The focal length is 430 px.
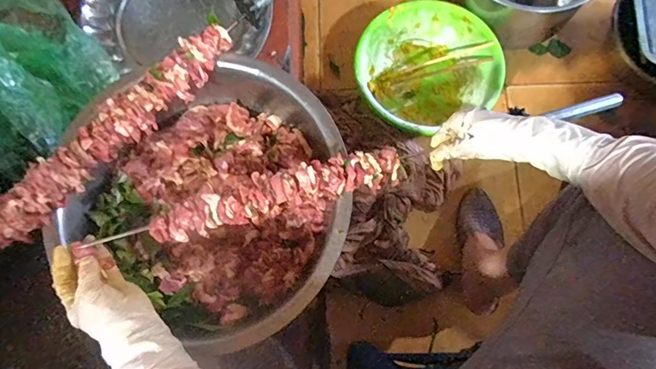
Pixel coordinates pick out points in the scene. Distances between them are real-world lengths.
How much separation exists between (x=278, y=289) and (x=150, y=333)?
0.669 feet

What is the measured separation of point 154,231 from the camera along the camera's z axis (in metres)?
0.515

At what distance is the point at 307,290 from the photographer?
0.551 metres

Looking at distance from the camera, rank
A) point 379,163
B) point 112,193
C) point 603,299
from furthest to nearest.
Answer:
point 112,193, point 379,163, point 603,299

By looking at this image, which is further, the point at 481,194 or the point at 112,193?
the point at 481,194

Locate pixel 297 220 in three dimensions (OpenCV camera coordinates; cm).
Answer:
(-4.7, 5.6, 66.3)

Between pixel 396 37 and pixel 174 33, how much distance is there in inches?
17.77

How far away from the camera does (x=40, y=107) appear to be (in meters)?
0.685

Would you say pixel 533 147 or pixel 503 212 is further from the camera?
pixel 503 212

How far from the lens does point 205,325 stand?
58.3 centimetres

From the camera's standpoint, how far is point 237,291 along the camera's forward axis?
2.032ft

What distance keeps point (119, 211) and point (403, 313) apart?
530 mm

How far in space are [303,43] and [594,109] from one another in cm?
58.7

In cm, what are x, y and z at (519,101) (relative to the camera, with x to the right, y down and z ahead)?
(40.6, -17.6, 91.7)

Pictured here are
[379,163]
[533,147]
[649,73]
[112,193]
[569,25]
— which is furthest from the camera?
[569,25]

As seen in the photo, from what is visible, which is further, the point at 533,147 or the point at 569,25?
the point at 569,25

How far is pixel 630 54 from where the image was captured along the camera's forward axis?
817mm

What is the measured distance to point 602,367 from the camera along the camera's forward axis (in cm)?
42.3

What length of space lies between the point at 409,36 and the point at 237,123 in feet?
1.500

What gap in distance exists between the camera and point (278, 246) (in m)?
0.658

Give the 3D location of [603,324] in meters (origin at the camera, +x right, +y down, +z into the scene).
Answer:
(0.278, 0.142, 0.438)

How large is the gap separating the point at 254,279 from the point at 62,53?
48.8 cm

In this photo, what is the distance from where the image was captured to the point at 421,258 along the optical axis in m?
0.822
